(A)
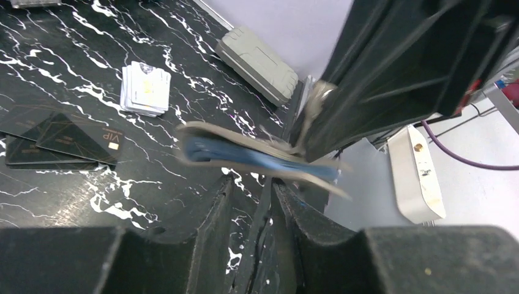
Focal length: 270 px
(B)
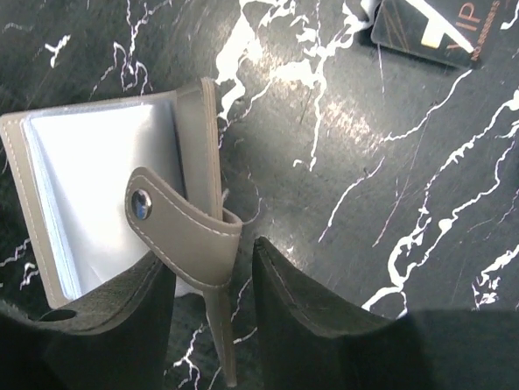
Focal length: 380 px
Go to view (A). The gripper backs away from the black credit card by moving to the right.
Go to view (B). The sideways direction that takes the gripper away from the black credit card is left.
